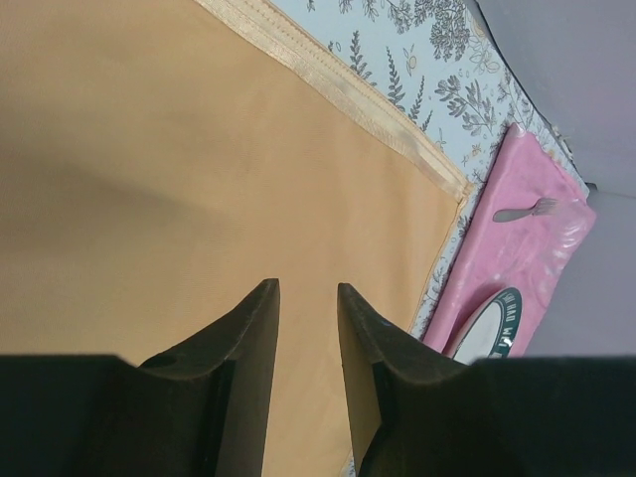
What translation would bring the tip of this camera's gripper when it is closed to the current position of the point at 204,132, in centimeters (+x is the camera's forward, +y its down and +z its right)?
(2.4, -6.7, -4.6)

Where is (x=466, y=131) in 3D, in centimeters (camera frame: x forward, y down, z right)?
(32.2, -9.2, 13.0)

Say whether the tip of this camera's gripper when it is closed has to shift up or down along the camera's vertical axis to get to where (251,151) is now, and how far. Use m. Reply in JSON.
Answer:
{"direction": "up", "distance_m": 0.063}

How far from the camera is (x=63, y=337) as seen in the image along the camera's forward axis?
0.532 ft

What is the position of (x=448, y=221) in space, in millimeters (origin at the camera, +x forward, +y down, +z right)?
(350, -19, 124)

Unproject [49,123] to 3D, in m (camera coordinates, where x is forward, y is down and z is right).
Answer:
(0.135, -0.042, -0.092)

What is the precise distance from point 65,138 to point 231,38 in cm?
7.9

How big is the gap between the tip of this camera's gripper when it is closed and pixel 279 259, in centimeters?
8.3

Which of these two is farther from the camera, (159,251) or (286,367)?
(286,367)

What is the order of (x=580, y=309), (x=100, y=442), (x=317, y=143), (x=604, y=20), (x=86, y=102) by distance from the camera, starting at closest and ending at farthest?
(x=100, y=442)
(x=86, y=102)
(x=317, y=143)
(x=604, y=20)
(x=580, y=309)

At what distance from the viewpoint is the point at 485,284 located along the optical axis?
0.444m

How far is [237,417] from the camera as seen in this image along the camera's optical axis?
67 millimetres

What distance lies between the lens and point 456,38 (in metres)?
0.271

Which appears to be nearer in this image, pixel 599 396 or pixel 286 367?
pixel 599 396

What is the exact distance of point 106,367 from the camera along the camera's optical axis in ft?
0.108

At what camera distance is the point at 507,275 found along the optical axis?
1.580 ft

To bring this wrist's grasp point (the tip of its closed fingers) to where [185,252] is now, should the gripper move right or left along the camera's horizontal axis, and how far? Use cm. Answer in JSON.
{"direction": "left", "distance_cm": 5.9}

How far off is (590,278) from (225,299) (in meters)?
0.702

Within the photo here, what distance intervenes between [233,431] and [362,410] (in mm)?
26

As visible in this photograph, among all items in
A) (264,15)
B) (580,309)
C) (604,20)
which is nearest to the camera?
(264,15)

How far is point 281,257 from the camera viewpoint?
23.1 centimetres

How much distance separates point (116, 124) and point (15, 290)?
74 millimetres

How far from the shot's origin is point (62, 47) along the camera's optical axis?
0.130 m

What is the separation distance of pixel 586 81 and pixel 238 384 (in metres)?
0.430

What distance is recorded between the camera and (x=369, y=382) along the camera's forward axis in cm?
6.7

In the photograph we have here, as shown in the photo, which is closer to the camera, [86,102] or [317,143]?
[86,102]
